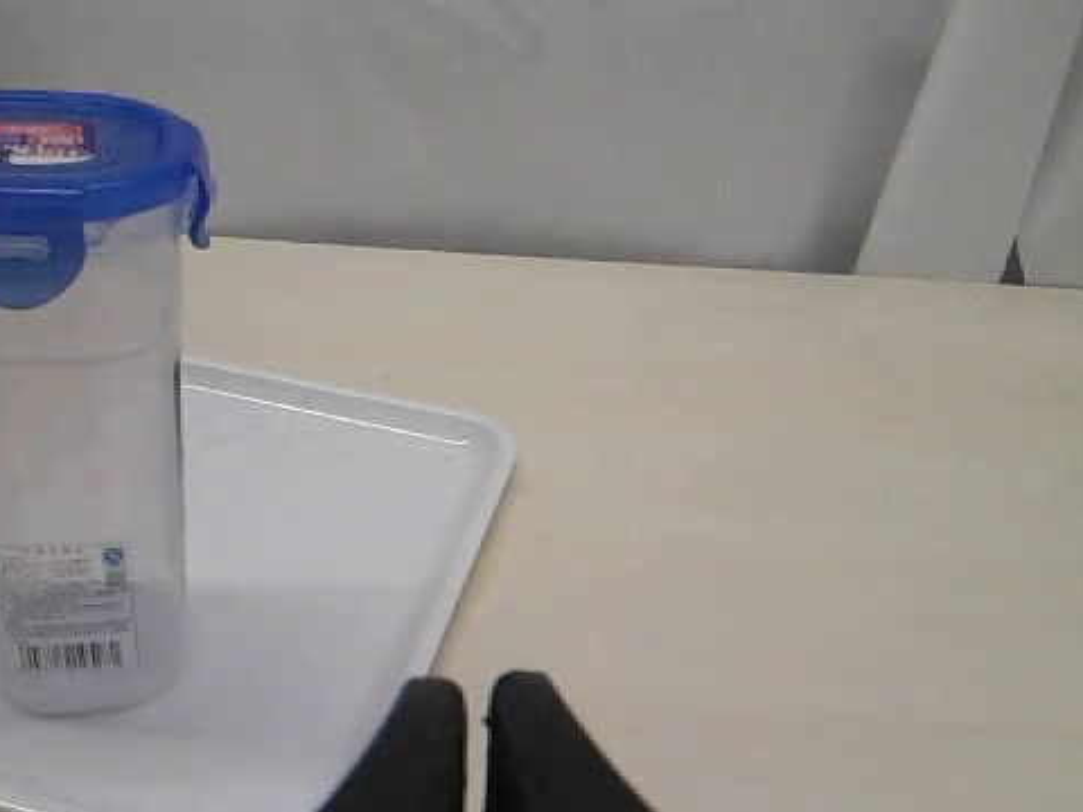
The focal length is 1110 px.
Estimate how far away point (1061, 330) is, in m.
0.670
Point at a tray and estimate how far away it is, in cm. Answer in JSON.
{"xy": [341, 506], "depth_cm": 46.7}
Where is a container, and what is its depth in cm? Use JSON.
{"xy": [25, 213], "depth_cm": 25.2}
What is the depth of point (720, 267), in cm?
73.1
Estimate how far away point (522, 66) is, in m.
0.654
